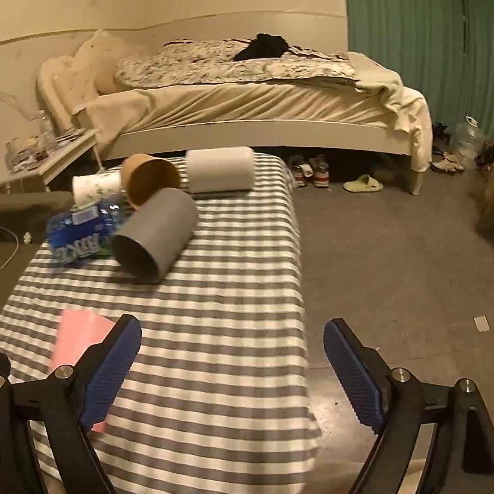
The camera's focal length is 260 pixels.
1. Looking at the gripper camera image, is the grey cup seen at (147, 244) narrower than 4 cm?
No
2. In the wrist camera's frame, what's the left/right, up/down and forward/back translation from the grey cup seen at (147, 244) to the brown paper cup seen at (144, 173)? Answer in cm. Roughly is fine.
left: 6 / up: 12 / forward: 15
